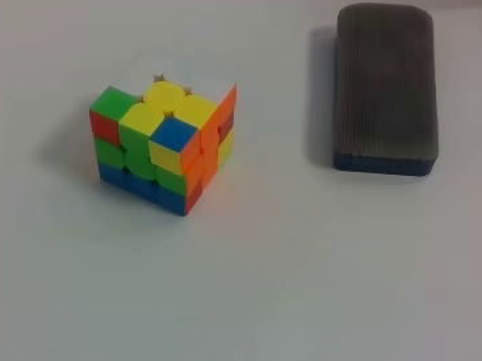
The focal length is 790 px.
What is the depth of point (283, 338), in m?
0.268
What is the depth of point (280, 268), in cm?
28.4
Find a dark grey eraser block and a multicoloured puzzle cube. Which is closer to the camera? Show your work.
Dark grey eraser block: pixel (385, 88), depth ≈ 31.8 cm
Multicoloured puzzle cube: pixel (162, 146), depth ≈ 26.9 cm
Compare the depths: 26.9 < 31.8
Closer: multicoloured puzzle cube
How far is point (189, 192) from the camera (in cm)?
28.8
